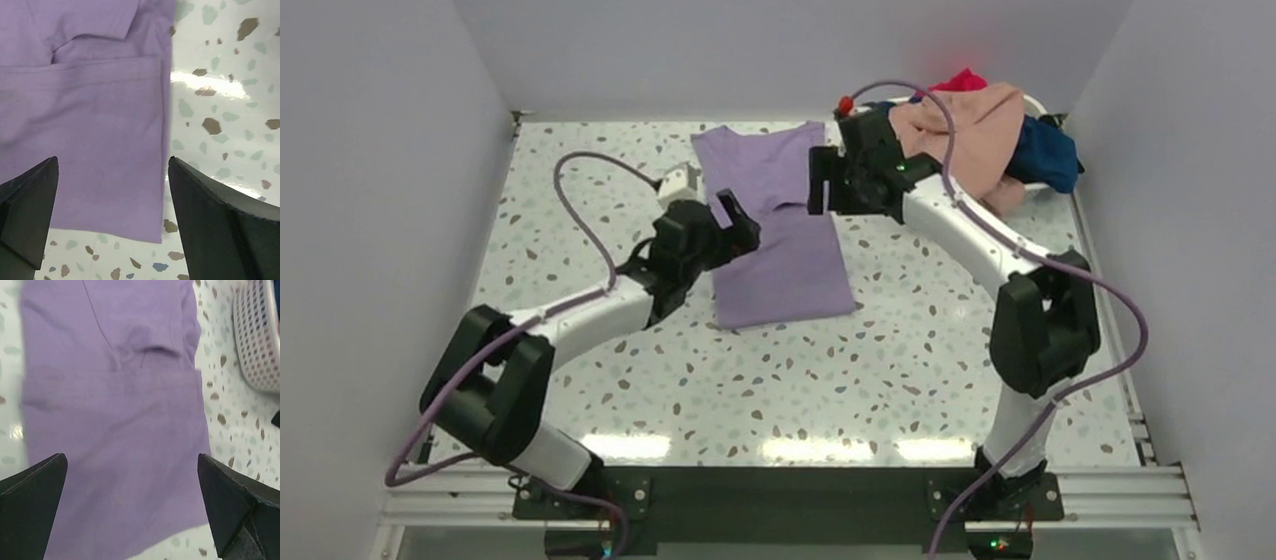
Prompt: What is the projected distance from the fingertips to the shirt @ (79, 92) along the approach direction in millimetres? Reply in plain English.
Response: Looks like 140 millimeters.

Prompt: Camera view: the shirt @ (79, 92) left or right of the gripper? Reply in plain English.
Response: Confirmed: left.

